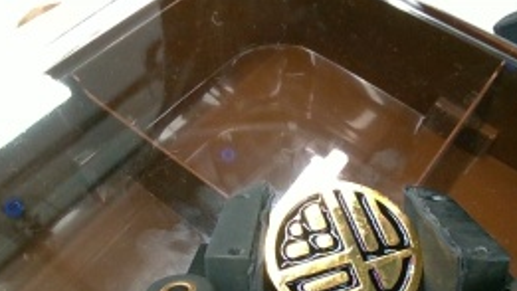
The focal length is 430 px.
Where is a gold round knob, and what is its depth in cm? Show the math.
Pixel: (341, 242)
Endpoints: (271, 284), (414, 236)
Apparent size = √((414 − 271)² + (284 − 236)²) = 151 px
Actual size ≈ 3.2 cm
Depth = focal length × actual size ÷ apparent size = 430 × 3.2 ÷ 151 = 9.1 cm
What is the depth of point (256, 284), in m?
0.080
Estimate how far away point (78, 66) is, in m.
0.160
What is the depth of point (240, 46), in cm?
23.0
